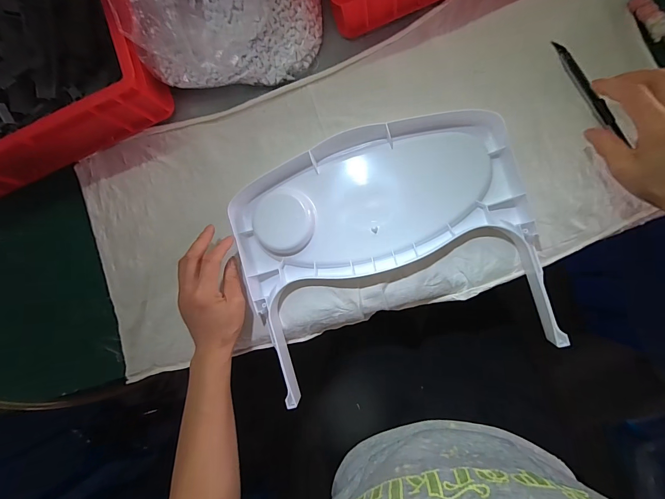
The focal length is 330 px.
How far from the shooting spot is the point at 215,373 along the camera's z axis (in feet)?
1.159

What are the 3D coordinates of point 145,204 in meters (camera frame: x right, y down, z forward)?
(-0.258, -0.062, 0.455)

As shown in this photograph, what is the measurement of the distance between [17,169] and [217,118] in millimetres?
276

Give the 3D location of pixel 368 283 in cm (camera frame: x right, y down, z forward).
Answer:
(4.3, 4.1, 39.9)

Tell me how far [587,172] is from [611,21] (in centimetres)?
16.8

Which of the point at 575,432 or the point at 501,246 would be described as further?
the point at 575,432

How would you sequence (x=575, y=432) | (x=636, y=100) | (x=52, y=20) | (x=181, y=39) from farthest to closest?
(x=575, y=432)
(x=52, y=20)
(x=181, y=39)
(x=636, y=100)

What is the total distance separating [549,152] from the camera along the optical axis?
0.368 m

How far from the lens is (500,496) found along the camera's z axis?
0.236 m

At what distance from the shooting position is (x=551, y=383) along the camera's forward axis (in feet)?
3.302

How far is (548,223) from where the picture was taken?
36.8 cm

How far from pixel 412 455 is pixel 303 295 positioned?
8.05 inches

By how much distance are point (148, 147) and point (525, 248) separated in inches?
19.46

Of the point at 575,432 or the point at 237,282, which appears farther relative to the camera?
the point at 575,432

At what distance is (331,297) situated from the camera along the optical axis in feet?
1.343

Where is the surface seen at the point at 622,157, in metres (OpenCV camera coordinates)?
(0.261, -0.083, 0.296)

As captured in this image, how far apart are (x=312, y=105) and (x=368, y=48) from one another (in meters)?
0.099

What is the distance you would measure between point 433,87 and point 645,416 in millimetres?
1020

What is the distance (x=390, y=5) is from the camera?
0.381 metres

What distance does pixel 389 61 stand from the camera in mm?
406

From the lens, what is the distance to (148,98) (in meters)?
0.406

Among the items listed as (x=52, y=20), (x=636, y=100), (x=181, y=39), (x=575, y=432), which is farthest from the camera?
(x=575, y=432)

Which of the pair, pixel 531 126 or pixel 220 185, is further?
pixel 220 185
